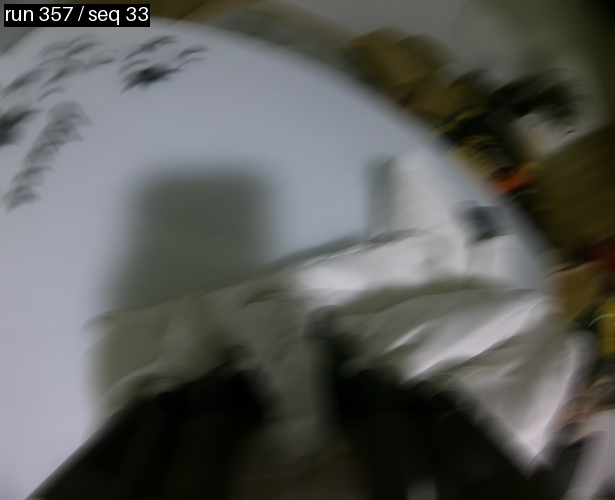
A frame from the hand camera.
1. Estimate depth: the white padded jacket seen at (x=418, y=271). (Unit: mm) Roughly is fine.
About 180 millimetres.
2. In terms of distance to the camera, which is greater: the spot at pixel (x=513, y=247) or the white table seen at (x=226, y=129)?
The spot at pixel (x=513, y=247).
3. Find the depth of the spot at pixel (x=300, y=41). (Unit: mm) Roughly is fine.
About 889 millimetres.
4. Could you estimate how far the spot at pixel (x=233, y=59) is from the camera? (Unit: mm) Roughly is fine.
About 222 millimetres.
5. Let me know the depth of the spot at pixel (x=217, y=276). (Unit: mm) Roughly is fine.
About 156 millimetres.
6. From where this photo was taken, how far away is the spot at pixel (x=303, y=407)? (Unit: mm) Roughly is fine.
About 66 millimetres.
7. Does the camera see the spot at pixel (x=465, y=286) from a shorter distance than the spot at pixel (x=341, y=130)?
Yes.
